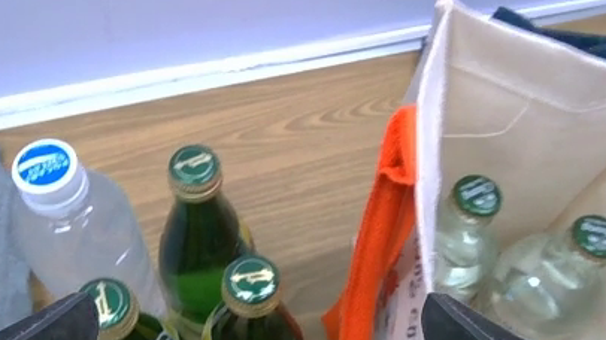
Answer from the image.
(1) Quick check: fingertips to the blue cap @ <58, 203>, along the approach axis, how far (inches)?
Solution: 4.2 in
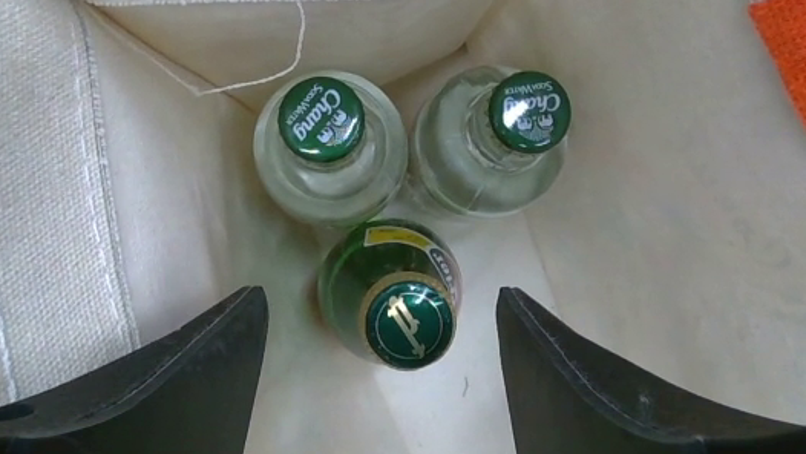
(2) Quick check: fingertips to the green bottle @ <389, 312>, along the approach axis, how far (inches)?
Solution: 0.3 in
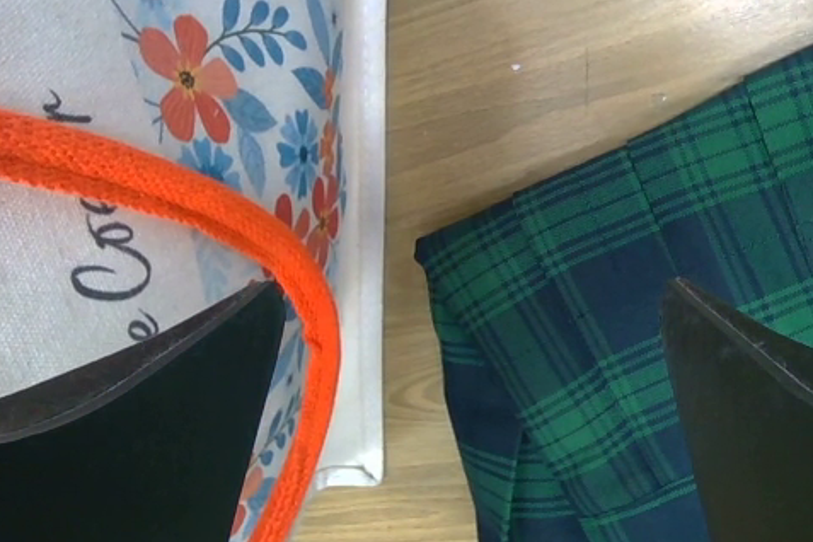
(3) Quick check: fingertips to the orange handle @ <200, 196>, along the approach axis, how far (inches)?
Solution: 1.3 in
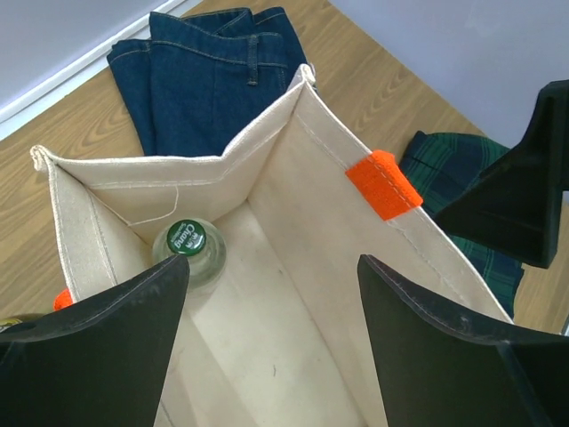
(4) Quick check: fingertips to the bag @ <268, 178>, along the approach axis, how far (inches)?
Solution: 5.7 in
